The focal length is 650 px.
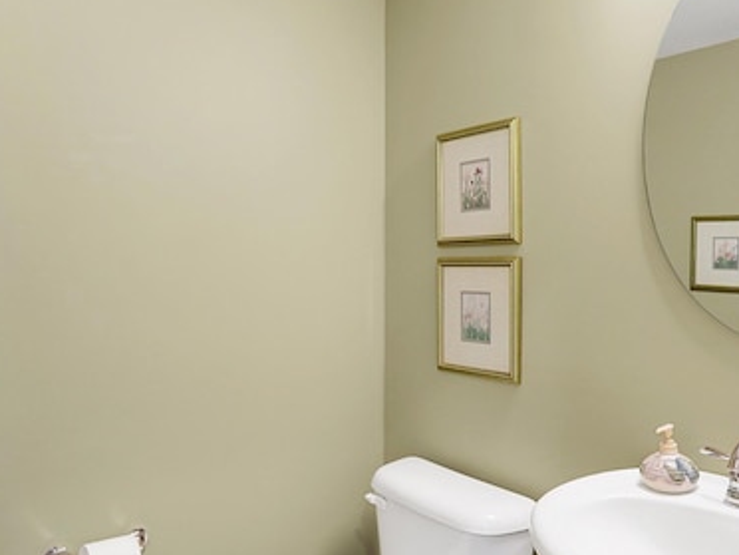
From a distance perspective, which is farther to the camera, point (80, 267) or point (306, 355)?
point (306, 355)

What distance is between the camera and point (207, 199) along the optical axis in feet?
5.97

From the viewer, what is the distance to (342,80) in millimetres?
2104

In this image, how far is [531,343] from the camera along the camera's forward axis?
1.74 m

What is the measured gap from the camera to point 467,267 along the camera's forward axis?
1908 mm

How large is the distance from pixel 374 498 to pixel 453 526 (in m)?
0.30

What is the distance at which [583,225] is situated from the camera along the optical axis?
5.32 feet

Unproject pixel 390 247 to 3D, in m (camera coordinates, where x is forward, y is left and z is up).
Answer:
(2.19, -0.07, 0.10)

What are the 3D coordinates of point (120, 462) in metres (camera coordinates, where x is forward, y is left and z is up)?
(1.68, 0.65, -0.48)

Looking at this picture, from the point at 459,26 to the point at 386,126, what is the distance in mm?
421

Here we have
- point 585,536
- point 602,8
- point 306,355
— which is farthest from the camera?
point 306,355

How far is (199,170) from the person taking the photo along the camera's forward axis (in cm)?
181

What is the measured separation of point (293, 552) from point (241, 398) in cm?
52

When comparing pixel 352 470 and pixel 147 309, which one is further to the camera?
pixel 352 470

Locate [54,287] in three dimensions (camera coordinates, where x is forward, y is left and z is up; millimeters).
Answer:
(1574, 776, -24)

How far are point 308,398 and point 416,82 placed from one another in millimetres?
1063

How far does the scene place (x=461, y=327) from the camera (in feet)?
6.31

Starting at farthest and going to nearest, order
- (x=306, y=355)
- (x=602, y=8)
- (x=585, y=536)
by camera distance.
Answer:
(x=306, y=355) > (x=602, y=8) > (x=585, y=536)

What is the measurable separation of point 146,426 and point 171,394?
0.34ft

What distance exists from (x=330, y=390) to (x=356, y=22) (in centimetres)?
121

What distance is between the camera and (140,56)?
169 cm

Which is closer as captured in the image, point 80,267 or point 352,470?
point 80,267

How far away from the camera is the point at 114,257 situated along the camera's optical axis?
1.66 meters
